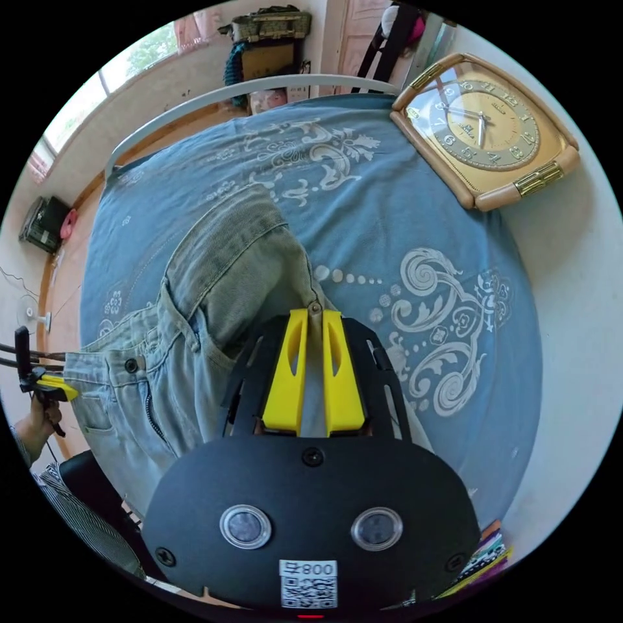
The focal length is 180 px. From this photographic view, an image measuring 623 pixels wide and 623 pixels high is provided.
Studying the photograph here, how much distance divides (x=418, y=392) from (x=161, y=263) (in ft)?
1.344

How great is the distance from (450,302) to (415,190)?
0.689 feet

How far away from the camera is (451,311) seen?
8.97 inches

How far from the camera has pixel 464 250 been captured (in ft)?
0.795

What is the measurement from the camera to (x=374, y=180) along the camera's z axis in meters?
0.250

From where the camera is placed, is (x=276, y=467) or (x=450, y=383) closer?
(x=276, y=467)

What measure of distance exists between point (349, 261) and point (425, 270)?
0.117 m

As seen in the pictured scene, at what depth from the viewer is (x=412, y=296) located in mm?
229

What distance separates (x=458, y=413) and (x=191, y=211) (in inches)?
21.32

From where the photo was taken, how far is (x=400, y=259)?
0.235 meters

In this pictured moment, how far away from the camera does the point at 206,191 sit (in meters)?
0.238

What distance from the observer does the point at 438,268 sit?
0.773 feet

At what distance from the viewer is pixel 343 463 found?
4.3 cm

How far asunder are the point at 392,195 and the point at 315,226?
151 millimetres

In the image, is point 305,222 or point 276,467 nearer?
point 276,467

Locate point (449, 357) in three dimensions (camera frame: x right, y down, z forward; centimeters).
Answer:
(19.6, 5.8, 22.0)

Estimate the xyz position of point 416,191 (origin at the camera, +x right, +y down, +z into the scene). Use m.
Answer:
(0.183, -0.228, 0.253)

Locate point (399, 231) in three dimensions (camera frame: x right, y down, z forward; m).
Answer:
(0.127, -0.130, 0.241)

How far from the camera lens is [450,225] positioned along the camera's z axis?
0.247 meters

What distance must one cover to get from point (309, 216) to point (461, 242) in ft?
0.874

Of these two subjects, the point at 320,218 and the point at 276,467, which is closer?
the point at 276,467
